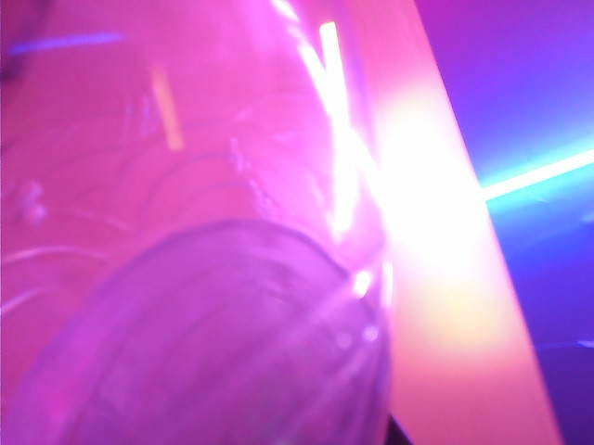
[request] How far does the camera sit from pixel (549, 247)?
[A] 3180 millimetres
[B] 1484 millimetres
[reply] B
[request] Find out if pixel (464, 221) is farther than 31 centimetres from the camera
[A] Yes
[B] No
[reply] A
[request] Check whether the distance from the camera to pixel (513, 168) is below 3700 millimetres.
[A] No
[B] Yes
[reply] B
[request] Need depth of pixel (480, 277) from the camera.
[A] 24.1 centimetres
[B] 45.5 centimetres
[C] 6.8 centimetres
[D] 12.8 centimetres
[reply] B
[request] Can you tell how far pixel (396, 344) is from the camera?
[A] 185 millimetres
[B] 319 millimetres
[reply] B
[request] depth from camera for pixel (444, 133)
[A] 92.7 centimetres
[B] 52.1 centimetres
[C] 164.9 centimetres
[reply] B
